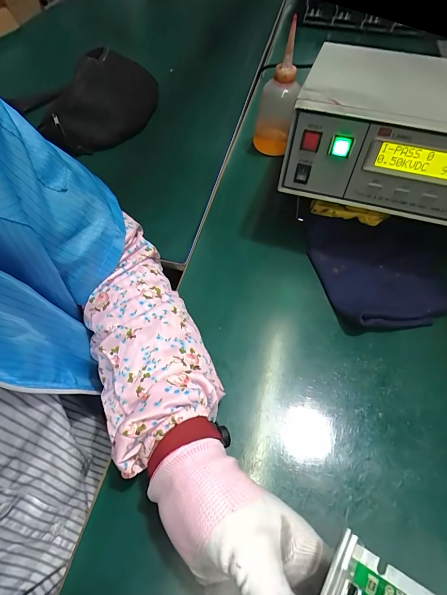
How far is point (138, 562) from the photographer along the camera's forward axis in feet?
0.770

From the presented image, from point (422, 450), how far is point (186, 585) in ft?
0.722

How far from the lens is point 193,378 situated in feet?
0.822

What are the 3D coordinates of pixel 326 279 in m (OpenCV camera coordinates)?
(0.124, -0.021, 0.389)

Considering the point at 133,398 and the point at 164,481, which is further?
the point at 133,398

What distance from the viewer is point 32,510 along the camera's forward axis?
27.1 cm

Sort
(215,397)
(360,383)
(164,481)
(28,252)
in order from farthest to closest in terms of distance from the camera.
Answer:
1. (360,383)
2. (215,397)
3. (28,252)
4. (164,481)

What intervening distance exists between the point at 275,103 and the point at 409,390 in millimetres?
437

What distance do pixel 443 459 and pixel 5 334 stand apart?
0.361 metres

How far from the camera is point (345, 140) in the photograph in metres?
0.312

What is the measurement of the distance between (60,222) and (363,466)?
31.8 centimetres

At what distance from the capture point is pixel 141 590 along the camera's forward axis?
0.226 meters

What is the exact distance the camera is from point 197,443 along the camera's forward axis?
21.5 cm

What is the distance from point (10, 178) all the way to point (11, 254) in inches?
2.05

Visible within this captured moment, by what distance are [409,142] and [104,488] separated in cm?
40.0

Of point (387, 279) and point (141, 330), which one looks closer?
point (141, 330)

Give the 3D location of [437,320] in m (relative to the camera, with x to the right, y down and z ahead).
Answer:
(0.233, 0.025, 0.352)

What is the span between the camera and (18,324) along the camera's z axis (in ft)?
0.755

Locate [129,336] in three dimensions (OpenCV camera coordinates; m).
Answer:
(-0.077, 0.032, 0.267)

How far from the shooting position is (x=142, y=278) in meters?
0.301

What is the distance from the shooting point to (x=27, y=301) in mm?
238

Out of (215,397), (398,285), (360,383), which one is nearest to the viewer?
(215,397)

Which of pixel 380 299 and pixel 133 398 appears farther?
pixel 380 299
